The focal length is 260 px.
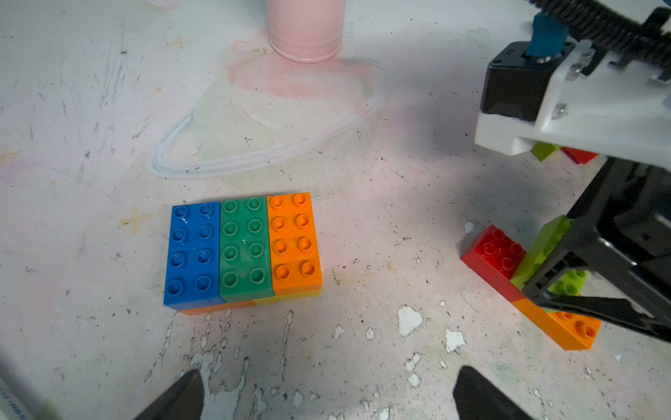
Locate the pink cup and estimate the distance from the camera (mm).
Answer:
(304,14), 274 mm

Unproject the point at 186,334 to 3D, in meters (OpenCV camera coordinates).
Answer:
(-0.105, 0.082, 0.177)

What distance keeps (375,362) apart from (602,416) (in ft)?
0.53

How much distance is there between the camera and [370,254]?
21.5 centimetres

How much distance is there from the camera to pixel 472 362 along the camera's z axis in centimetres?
18.6

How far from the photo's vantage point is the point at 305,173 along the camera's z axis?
245 mm

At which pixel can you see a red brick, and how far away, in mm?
[493,256], 201 mm

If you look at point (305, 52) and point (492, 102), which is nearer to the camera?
point (492, 102)

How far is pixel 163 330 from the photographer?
0.18 meters

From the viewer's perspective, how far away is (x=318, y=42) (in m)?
0.30

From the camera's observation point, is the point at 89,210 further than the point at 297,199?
Yes

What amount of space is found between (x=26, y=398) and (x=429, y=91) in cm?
41.7

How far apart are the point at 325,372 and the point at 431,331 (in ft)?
0.27

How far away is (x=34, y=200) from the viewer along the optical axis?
0.694 feet

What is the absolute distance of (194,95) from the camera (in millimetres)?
277

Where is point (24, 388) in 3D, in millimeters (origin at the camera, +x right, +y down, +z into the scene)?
(-200, 106, 156)

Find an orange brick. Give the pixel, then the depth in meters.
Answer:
(567,331), 0.176 meters

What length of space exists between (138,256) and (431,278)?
233 mm

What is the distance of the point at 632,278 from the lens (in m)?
0.11

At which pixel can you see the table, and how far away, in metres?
(87,115), 0.254 metres

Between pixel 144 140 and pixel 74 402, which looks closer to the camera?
pixel 74 402
